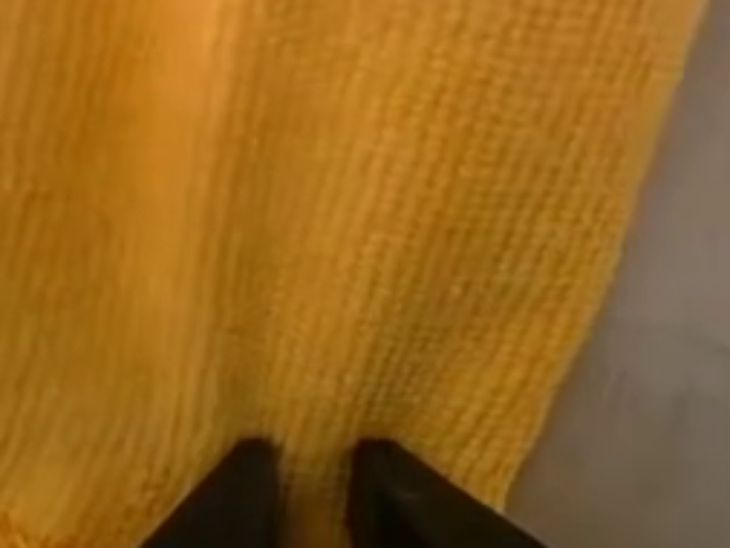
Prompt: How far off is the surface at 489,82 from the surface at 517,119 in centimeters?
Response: around 0.5 cm

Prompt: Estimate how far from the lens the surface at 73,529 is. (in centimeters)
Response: around 10.6 cm

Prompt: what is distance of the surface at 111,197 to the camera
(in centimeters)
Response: around 10.5 cm

